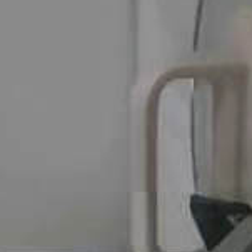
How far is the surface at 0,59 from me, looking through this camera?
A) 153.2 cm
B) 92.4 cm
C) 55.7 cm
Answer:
C)
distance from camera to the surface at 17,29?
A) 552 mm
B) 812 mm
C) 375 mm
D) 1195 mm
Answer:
A)
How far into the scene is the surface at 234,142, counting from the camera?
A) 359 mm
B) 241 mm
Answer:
B)
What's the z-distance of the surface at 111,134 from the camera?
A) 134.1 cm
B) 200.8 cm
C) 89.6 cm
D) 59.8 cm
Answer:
D)
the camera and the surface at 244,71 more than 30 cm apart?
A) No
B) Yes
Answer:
A)
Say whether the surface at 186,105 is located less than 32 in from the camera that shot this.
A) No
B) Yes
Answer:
B)
